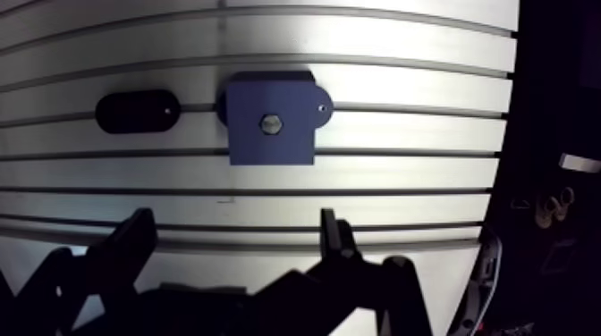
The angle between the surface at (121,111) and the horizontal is 13 deg.
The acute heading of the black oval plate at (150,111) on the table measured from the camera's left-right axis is 1 deg.
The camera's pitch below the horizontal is 66 deg.
